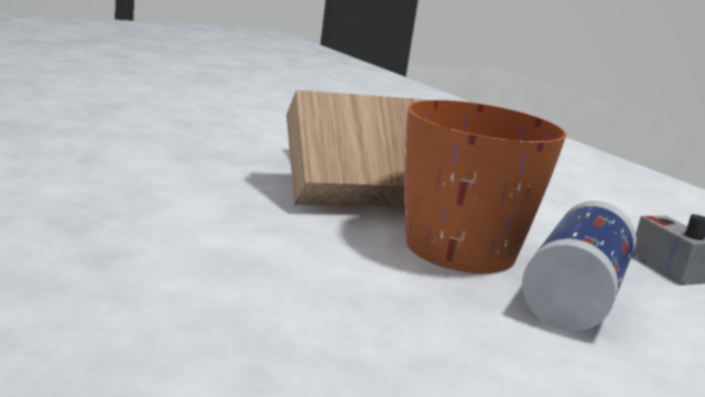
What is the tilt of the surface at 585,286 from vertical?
0°.
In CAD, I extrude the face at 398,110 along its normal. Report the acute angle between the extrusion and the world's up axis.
43°.
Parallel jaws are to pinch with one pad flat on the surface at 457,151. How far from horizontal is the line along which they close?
6°.
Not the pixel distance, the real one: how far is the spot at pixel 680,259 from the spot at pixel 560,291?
18.1 centimeters.
